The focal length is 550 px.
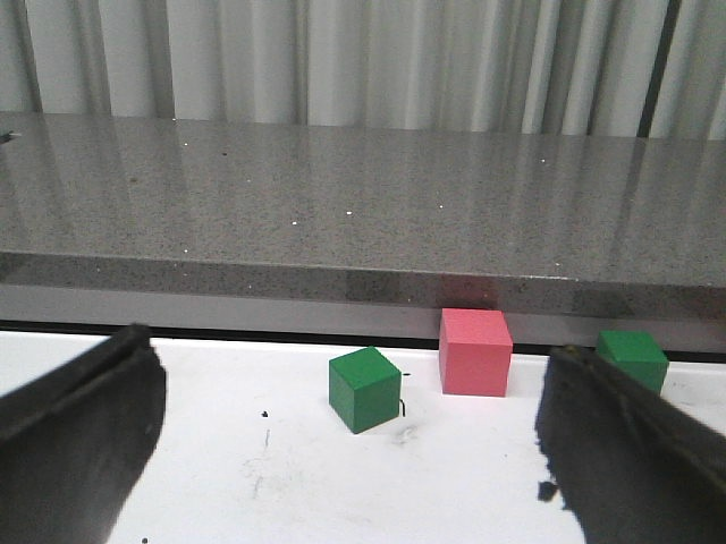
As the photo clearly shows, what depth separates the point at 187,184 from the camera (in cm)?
77.5

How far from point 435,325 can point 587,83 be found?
69.4cm

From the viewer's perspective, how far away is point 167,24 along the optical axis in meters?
1.074

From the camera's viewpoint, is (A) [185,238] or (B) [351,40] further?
(B) [351,40]

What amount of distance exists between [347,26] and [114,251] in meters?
0.646

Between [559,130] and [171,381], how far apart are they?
2.895ft

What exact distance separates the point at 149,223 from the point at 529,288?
43.0cm

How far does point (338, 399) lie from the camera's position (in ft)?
1.620

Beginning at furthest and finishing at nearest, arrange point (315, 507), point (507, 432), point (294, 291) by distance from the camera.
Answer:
point (294, 291) > point (507, 432) > point (315, 507)

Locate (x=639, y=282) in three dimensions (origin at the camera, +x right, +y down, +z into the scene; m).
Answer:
(0.272, 0.036, 0.554)

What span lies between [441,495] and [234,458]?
169mm

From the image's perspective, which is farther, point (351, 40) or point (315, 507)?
point (351, 40)

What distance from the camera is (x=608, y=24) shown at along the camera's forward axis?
3.359 feet

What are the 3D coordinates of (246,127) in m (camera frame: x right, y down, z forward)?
(-0.226, -0.230, 1.074)

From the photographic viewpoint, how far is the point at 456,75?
1.068m

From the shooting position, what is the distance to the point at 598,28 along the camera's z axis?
3.316 feet

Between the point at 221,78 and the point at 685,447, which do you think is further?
the point at 221,78

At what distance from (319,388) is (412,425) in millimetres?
98

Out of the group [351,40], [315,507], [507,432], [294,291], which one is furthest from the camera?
[351,40]

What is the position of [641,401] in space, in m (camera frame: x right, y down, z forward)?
(0.039, 0.022, 0.079)

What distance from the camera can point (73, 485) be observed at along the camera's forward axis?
0.253 ft

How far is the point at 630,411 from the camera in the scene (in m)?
0.079

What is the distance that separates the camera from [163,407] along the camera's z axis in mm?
101
